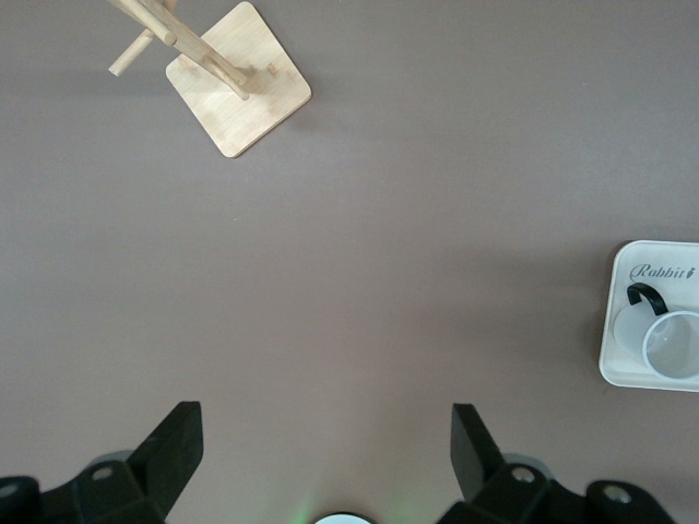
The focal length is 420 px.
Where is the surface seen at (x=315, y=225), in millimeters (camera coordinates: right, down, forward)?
(-58, -63, 644)

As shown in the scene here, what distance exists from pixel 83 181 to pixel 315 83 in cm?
39.7

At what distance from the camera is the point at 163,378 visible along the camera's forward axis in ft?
2.31

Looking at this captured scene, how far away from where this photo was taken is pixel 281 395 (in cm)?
69.2

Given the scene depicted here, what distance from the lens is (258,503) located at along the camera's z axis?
0.73m

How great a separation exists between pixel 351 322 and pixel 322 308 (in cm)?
5.0

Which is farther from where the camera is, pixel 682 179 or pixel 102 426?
pixel 102 426

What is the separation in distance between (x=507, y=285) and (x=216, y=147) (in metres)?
0.48

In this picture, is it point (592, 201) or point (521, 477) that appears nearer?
point (521, 477)

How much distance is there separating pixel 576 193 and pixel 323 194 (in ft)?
1.20

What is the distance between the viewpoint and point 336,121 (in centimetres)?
61.7

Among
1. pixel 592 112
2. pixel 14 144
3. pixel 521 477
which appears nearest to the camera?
pixel 521 477

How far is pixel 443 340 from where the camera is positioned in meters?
0.66

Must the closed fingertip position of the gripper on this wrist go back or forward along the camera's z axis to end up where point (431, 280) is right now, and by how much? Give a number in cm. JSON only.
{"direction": "forward", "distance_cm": 47.7}

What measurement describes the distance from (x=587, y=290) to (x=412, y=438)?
355mm

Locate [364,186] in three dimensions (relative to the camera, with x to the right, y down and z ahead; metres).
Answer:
(0.017, -0.119, 0.628)

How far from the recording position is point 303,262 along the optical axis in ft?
2.15

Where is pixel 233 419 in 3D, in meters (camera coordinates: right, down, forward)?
(-0.201, 0.257, 0.707)

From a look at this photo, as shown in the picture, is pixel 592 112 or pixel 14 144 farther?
pixel 14 144

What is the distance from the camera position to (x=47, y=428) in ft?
2.43

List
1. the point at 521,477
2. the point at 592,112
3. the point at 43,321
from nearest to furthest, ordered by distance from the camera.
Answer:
the point at 521,477 → the point at 592,112 → the point at 43,321

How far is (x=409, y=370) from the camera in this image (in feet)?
2.19

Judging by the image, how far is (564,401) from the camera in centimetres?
65.3

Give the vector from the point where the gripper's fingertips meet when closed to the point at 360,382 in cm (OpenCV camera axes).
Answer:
(2.3, 12.3, 51.3)

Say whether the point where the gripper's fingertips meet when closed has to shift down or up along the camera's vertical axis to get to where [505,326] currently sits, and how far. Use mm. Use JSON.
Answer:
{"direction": "down", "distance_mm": 30}

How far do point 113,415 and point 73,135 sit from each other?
0.47 m

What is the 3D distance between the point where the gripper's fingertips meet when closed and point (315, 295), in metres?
0.50
